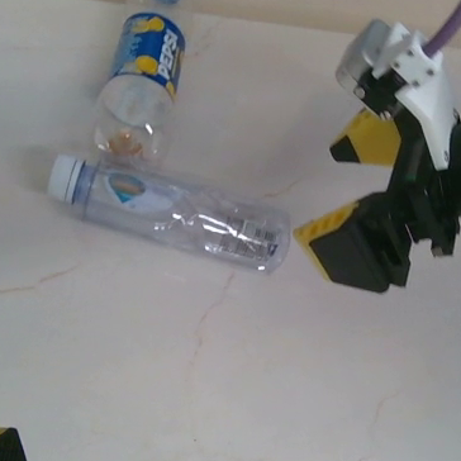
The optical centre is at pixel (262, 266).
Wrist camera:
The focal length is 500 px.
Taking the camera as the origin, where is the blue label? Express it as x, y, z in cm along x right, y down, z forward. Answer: [-9.2, -15.8, 39.2]
